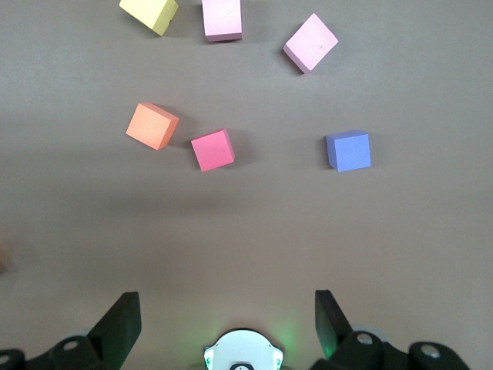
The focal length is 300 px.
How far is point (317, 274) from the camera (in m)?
0.65
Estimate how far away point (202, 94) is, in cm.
55.7
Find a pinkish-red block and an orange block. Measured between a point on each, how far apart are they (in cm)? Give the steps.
Pinkish-red block: pixel (212, 148), depth: about 52.4 cm
Orange block: pixel (152, 125), depth: about 51.3 cm
Offset across the image: about 11.0 cm
Depth offset = 52.4 - 51.3 = 1.1 cm
Distance = sqrt(offset across the image^2 + depth offset^2) = sqrt(11.0^2 + 1.1^2) = 11.1 cm
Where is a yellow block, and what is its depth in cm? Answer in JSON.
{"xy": [155, 13], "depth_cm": 46.3}
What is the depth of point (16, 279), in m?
0.67
